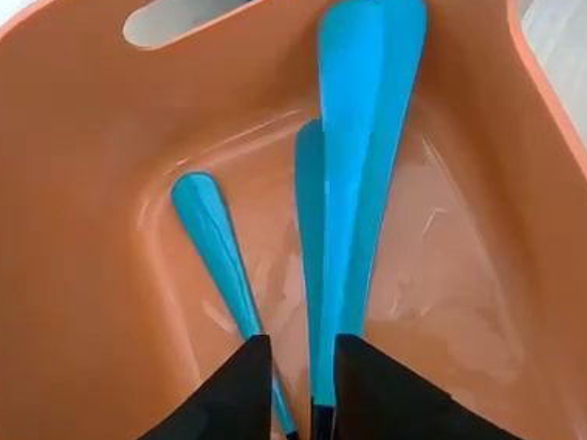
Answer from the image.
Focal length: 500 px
How far in the gripper's pointing direction does the slim blue-handled utensil seen at column 199, row 205 lie beyond the fingertips, in centimetres? -> 7.8 centimetres.
If I want the fingers aimed exactly at the slim blue-handled utensil seen at column 199, row 205, how do I shift them without going forward, in centimetres? -> 3.0 centimetres left and 1.5 centimetres up.
In the approach direction, what's the distance between the fingertips and the orange tray seen at column 519, row 310, in centimetres? -> 4.7 centimetres.
What's the sideways correction so the jaws line up with the orange tray seen at column 519, row 310, in centimetres? -> 7.4 centimetres right.
